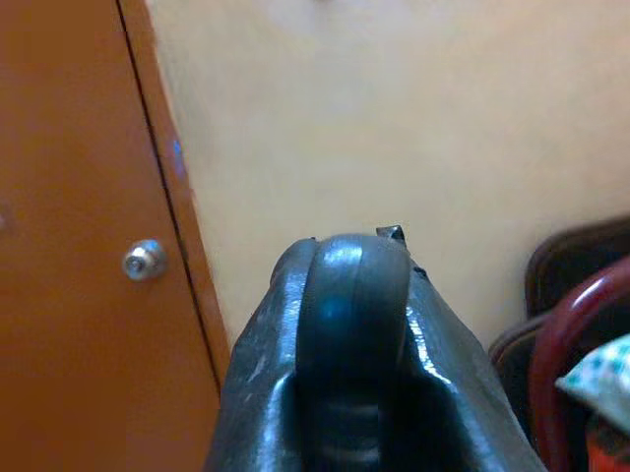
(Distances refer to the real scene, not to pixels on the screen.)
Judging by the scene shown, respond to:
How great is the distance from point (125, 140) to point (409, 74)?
0.442 metres

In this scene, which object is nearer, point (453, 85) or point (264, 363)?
point (264, 363)

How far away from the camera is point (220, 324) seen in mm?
676

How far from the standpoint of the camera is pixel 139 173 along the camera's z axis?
2.038 feet

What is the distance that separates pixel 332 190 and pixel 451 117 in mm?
214

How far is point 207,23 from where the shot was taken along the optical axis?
589mm

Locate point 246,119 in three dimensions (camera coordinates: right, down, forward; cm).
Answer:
(-10.7, -17.1, 61.0)

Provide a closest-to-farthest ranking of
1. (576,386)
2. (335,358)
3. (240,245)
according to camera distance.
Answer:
1. (335,358)
2. (576,386)
3. (240,245)

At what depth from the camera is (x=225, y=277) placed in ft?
2.180

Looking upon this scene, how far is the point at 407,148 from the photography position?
0.620 m

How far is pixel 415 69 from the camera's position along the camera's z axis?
60.2cm

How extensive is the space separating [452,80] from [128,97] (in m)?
0.489

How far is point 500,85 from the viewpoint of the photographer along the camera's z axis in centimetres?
61.6

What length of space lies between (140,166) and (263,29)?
278 millimetres

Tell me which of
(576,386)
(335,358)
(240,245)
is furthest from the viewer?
(240,245)

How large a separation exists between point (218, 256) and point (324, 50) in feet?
1.178

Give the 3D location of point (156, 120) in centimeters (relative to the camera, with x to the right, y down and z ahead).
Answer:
(-24.4, -16.9, 60.7)

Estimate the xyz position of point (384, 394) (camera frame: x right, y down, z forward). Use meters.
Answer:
(0.010, 0.025, 0.061)

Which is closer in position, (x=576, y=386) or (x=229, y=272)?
(x=576, y=386)

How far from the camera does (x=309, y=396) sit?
6.0 centimetres

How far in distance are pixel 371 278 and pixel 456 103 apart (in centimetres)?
62.4

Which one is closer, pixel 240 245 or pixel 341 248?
pixel 341 248

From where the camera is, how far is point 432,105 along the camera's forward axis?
0.612 meters
